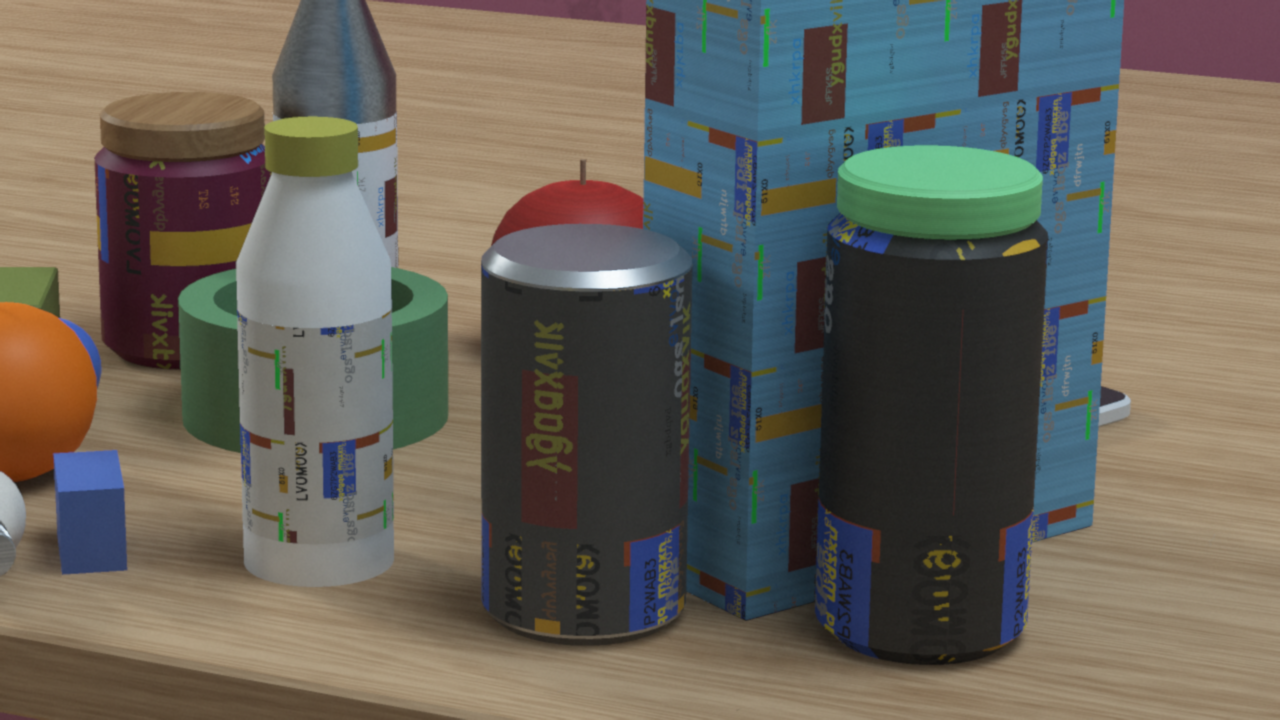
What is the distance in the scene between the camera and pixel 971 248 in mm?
912

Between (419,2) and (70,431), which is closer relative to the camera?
(70,431)

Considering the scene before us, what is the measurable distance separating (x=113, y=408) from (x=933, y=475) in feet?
1.283

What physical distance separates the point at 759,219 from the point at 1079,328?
0.504ft

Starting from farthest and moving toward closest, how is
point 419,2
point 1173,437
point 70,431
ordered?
point 419,2 > point 1173,437 > point 70,431

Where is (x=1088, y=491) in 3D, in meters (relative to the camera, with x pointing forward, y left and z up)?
(1.069, -0.156, -0.046)

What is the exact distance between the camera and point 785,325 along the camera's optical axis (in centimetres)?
96.5

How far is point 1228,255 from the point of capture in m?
1.429

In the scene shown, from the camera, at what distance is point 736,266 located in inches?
37.73

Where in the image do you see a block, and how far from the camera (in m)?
(90, 512), 1.014 m

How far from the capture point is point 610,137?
1645 mm

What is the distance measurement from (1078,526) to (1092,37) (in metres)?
0.174

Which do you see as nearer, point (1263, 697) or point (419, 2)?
point (1263, 697)

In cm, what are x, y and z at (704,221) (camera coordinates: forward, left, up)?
(96.8, -2.0, 4.4)

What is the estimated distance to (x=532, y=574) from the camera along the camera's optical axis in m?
0.958

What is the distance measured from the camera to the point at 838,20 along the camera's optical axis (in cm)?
94.7

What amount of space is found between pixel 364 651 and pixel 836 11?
0.247 m

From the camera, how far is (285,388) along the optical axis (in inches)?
39.03
